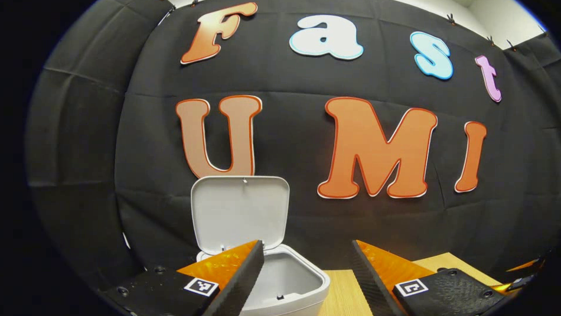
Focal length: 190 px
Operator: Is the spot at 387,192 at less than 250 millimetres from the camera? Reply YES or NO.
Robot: NO
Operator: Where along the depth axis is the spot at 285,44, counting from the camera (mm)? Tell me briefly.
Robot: 506 millimetres from the camera.
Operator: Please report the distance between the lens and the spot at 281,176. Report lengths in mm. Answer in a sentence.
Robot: The camera is 528 millimetres from the spot at 281,176.
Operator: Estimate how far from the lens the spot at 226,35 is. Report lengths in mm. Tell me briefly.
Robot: Roughly 530 millimetres.
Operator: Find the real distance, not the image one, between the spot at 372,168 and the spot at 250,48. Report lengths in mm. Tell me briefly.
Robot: Approximately 570 millimetres.
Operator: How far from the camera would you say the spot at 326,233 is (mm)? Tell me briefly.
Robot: 539 millimetres, roughly.
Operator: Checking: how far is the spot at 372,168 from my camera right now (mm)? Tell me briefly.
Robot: Looks like 481 millimetres.
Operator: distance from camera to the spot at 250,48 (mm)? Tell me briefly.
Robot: About 520 millimetres from the camera.
